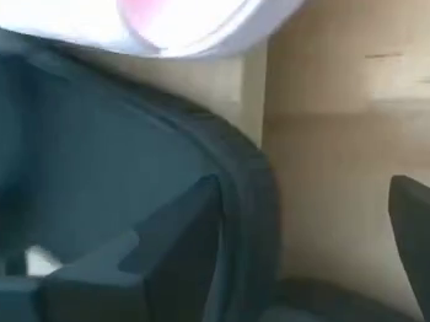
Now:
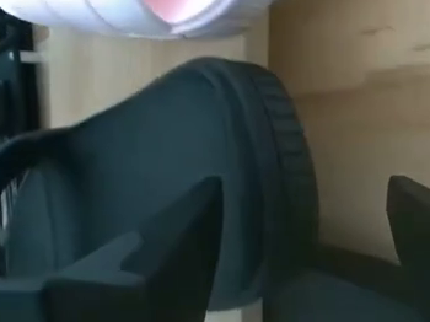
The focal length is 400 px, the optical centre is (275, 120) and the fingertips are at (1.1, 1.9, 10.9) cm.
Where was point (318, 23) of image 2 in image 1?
[319, 38]
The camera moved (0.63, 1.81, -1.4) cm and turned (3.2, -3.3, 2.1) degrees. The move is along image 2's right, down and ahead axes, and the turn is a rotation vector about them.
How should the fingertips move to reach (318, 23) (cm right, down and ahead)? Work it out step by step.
Same point in image 1: (319, 38)
Lens distortion: small
With the camera's turn undone = (319, 38) rotated by (-3.2, 3.3, -2.1) degrees = (339, 59)
Shift in y = 59 - 23 = 36 px
Pixels from centre = 59 - 120 = -61 px
Depth = (focal length * move down - pixels from centre * move ahead) / shift = (400 * 1.81 - (-61) * (-1.4)) / 36 = (724 - 85.4) / 36 = 638.6 / 36 = 17.7 cm
Right of the camera = (x - centre x) * depth / focal length = (318 - 275) * 17.7 / 400 = 1.9 cm
Down from the camera = (y - centre y) * depth / focal length = (23 - 120) * 17.7 / 400 = -4.3 cm
Offset = (right, down, depth) - fingertips = (1.9, -4.3, 17.7) - (1.1, 1.9, 10.9) = (0.8, -6.2, 6.8) cm
Would closing now pinch that exact spot? no
